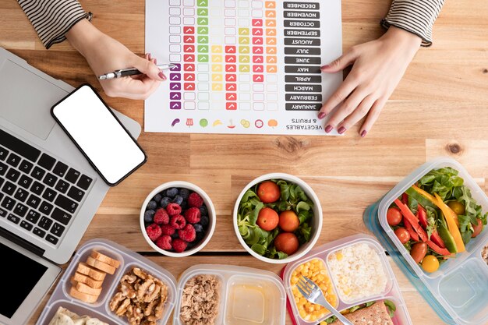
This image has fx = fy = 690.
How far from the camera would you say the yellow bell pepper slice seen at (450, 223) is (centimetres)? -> 104.4 centimetres.
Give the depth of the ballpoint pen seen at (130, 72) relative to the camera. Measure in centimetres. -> 100.1 centimetres.
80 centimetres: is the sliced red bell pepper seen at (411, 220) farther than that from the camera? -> Yes.
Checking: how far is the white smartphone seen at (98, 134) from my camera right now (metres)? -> 1.008 metres.
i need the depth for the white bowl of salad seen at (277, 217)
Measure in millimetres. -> 1027 millimetres.
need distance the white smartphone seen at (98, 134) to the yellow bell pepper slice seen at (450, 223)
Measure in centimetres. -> 54.6 centimetres.
